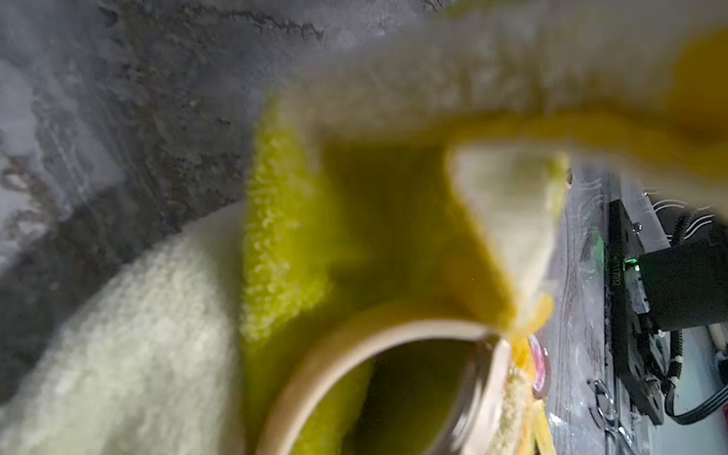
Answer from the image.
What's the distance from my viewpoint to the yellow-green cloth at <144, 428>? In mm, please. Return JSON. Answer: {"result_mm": 67}
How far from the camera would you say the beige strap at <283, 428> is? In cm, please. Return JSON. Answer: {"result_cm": 6.8}
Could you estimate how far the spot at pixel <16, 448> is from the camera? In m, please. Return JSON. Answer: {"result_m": 0.061}
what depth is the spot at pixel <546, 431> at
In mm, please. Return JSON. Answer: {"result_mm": 192}
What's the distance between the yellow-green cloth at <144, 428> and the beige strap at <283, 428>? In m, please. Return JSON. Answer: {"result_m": 0.021}
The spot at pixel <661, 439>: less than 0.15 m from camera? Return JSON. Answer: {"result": false}
